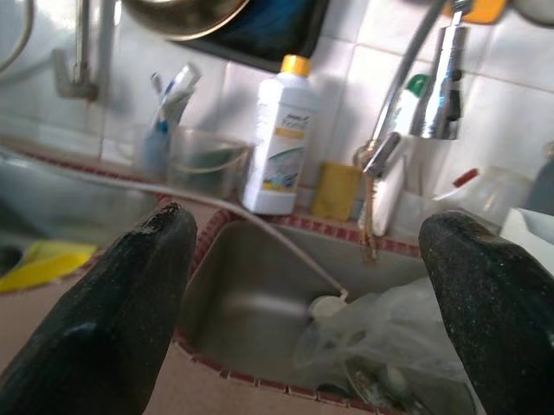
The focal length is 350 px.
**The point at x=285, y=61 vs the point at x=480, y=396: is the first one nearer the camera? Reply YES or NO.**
NO.

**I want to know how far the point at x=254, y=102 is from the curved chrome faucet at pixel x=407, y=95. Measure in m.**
0.230 meters.

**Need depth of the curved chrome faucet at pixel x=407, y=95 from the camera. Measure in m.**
0.499 meters.

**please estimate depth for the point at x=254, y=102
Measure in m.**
0.556 meters.

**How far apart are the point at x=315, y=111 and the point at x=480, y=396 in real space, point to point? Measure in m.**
0.441 meters.

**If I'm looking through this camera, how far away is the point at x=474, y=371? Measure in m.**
0.075 meters.

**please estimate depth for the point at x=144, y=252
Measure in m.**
0.070 meters.

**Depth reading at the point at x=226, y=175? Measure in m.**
0.485 meters.

